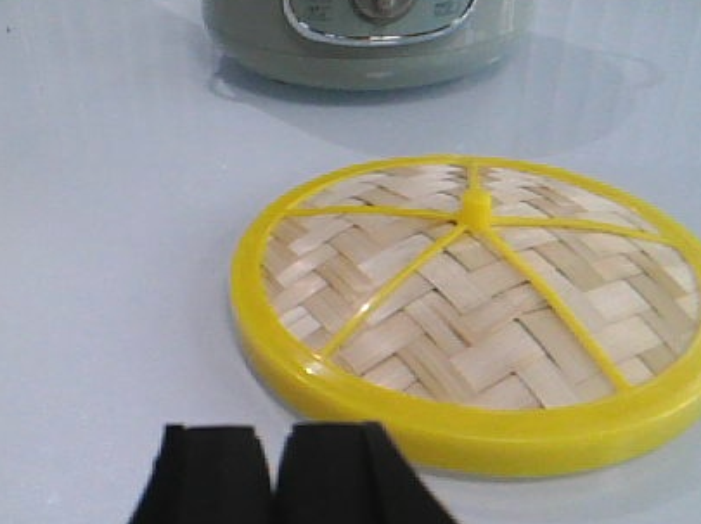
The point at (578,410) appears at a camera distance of 318 mm.
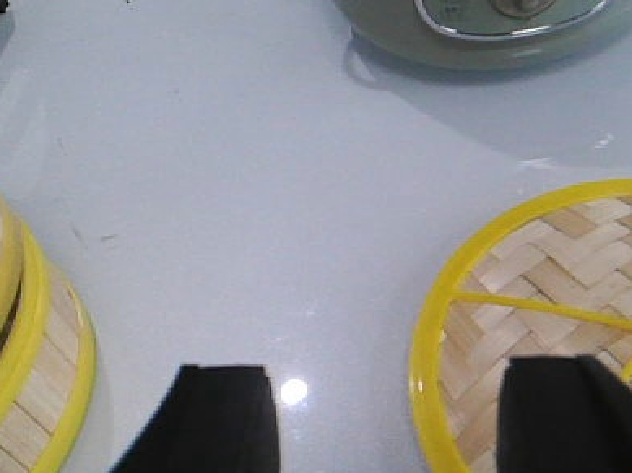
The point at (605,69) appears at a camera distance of 506 mm.
